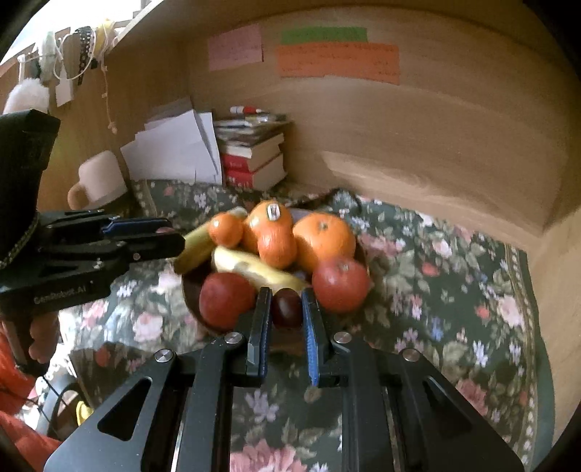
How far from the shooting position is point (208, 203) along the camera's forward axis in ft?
1.121

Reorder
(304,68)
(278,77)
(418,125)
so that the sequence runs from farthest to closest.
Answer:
(278,77) > (304,68) > (418,125)

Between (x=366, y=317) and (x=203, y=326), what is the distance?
0.481 ft

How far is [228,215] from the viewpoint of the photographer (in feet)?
0.687

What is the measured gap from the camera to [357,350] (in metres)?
0.069

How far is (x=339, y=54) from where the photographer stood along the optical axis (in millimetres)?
246

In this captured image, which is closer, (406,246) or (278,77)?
(406,246)

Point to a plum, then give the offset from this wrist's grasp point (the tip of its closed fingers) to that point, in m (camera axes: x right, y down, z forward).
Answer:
[287,307], offset (0.000, -0.002, -0.017)

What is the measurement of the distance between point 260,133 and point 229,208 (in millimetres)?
126

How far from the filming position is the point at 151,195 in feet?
1.175

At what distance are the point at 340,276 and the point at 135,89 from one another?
51.5cm

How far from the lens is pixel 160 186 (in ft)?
1.163

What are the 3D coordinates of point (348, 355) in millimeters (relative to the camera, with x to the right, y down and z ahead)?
(22, 39, 68)

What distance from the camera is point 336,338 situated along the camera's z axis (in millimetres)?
77

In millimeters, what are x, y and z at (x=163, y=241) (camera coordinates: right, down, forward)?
(-80, 0, 133)

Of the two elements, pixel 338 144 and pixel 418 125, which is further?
pixel 338 144

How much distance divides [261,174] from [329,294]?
26.8cm

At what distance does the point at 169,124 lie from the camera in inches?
12.80
